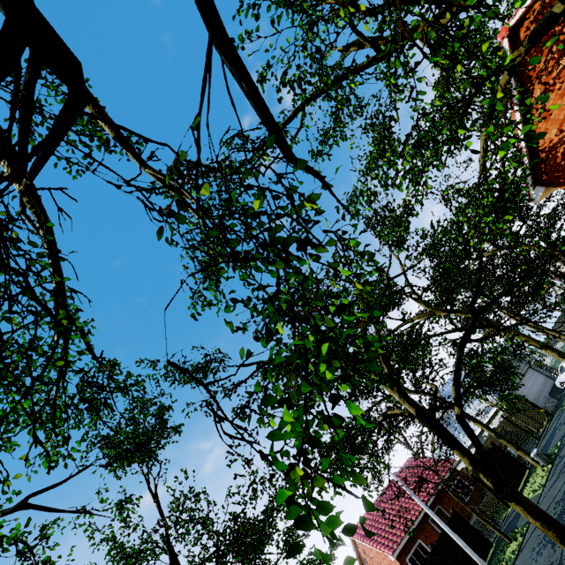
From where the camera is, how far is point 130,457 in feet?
42.3

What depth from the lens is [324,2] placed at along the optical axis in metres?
6.84

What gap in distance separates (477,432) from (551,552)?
2534 centimetres

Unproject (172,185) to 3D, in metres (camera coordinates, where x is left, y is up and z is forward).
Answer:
(2.74, 2.41, 7.04)

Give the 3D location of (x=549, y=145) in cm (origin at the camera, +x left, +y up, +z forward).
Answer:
(-1038, 534, 1098)

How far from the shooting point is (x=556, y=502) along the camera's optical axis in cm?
1430

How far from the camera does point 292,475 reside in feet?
7.84

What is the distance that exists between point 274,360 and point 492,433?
27397 millimetres

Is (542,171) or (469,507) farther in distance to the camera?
(469,507)

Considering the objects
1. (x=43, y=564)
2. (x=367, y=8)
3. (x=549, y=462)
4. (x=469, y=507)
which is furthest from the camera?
(x=549, y=462)

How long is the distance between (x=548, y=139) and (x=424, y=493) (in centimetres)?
2820

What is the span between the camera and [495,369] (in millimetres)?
10031

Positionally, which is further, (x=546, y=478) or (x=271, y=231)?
(x=546, y=478)

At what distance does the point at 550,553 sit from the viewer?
38.9 feet

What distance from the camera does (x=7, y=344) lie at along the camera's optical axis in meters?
8.23

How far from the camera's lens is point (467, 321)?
2411 cm

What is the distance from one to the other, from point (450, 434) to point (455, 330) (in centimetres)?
1081

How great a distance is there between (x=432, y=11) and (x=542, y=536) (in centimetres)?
2117

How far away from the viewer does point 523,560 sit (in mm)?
13664

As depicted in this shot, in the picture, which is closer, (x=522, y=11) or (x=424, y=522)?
(x=522, y=11)

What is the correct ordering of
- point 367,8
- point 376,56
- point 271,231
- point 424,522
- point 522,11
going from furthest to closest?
point 424,522
point 522,11
point 376,56
point 367,8
point 271,231

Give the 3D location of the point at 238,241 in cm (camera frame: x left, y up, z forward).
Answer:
(48, 45, 311)

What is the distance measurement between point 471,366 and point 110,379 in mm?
13169
